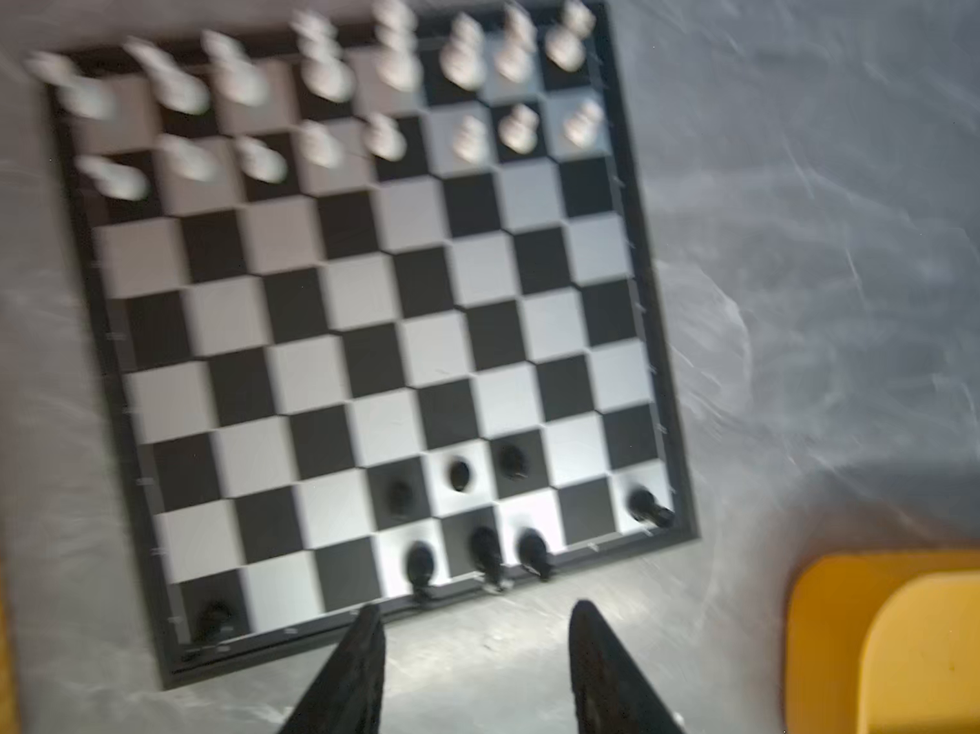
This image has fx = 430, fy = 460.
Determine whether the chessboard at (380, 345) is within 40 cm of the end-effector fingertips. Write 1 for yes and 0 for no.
1

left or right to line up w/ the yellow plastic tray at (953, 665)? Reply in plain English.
To center on the yellow plastic tray at (953, 665), the arm must translate right.

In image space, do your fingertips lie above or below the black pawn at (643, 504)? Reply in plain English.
In the picture, the fingertips are below the black pawn at (643, 504).

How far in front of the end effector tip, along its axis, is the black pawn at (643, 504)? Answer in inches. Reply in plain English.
The remaining forward travel before the fingers are even with the black pawn at (643, 504) is 5.5 in.

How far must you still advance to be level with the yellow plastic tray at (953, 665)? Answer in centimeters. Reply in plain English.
Ignoring sideways offset, the yellow plastic tray at (953, 665) is ahead of the fingertips along the gripper's axis by 13.0 cm.

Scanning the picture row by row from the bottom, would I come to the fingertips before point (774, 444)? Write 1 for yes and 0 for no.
1.

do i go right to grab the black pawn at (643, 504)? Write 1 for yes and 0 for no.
1

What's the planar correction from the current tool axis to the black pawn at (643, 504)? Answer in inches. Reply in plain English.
The sideways and vertical offset from the gripper's axis to the black pawn at (643, 504) is 4.0 in to the right and 3.7 in down.

